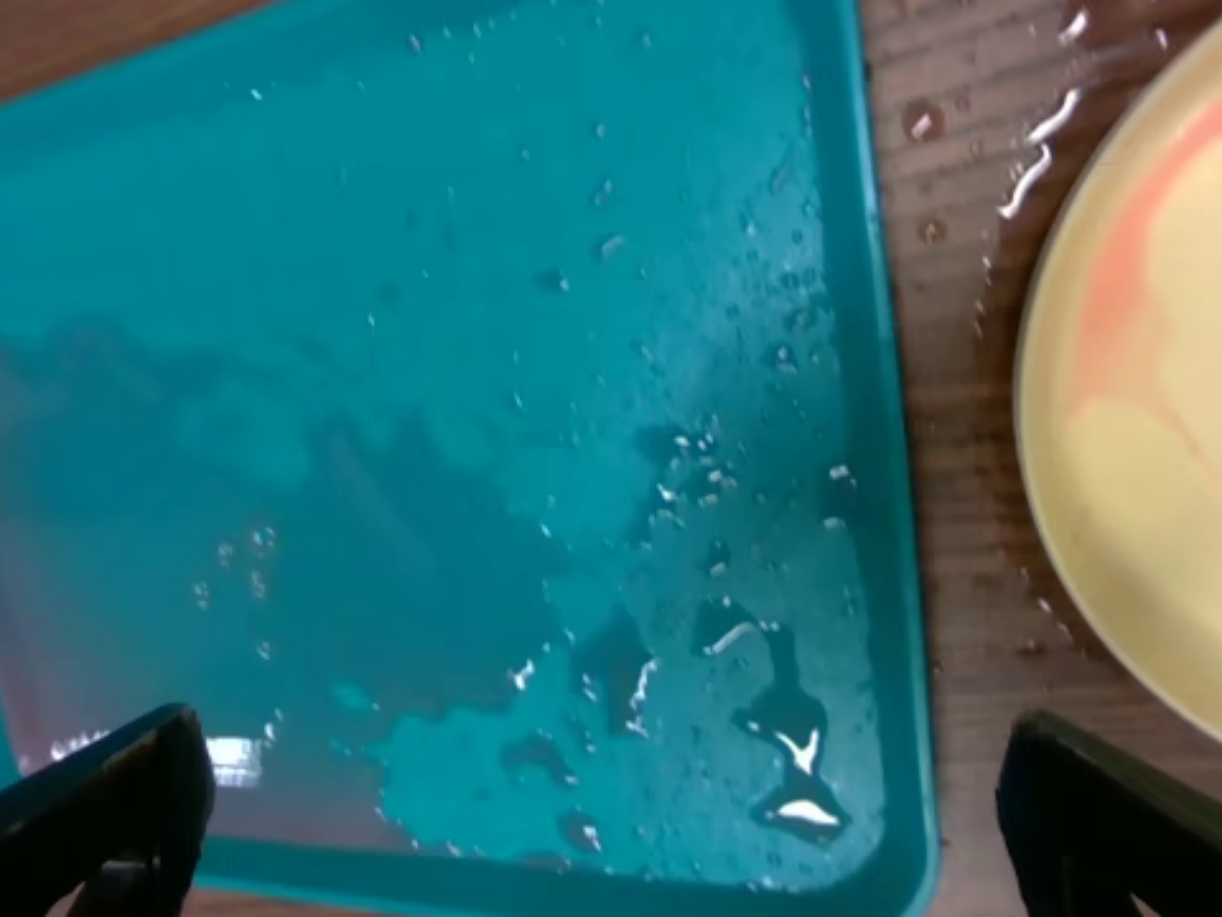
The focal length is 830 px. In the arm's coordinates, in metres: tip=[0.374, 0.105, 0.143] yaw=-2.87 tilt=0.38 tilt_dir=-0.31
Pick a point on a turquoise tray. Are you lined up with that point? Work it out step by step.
Turquoise tray: pixel (362, 340)
Spot straight below the gripper: (770, 470)
Offset right in the picture ≈ -0.133 m
Offset up in the picture ≈ 0.032 m
Picture right, in the arm's axes = (cos(yaw), sin(yaw)) = (cos(-2.87), sin(-2.87)) = (-0.963, -0.268)
Picture up, in the arm's axes = (-sin(yaw), cos(yaw)) = (0.268, -0.963)
Move = offset right × picture right + offset up × picture up = -0.133 × (-0.963, -0.268) + 0.032 × (0.268, -0.963) = (0.137, 0.005) m
Goal = tip + move = (0.374, 0.105) + (0.137, 0.005) = (0.511, 0.110) m
Length of the move = √(0.137² + 0.005²) = 0.137 m
Lined up (within 0.02 m)? 0.137 ≥ 0.02, so no
